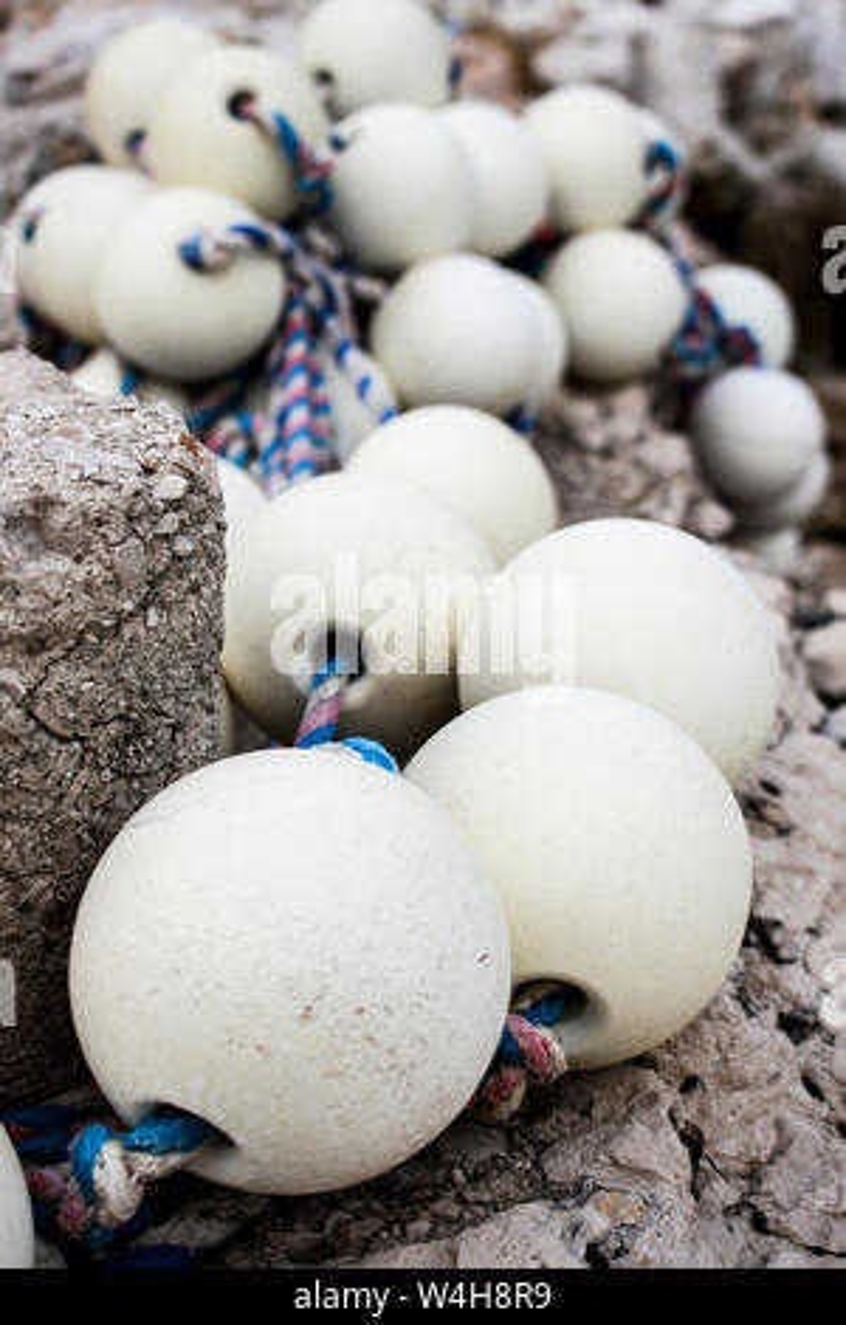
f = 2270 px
Question: How wide is the white float @ 291,971 from the gripper's point of view in millimeters? Roughly is fine. Spell it out.
Answer: One hundred twenty-three millimetres

Question: What distance separates the white float @ 291,971 from the fishing net float @ 599,858 in millimeters? Roughly is fine. Spell it out.
Answer: One hundred eleven millimetres

Question: If you measured the fishing net float @ 599,858 with a tape, what would you get along its longest side in millimeters? Roughly is fine. Spell it out.
Answer: One hundred fifteen millimetres

Question: Range to the fishing net float @ 599,858 in millimeters? Roughly is fine. Spell it out.
Answer: Six hundred ninety-four millimetres

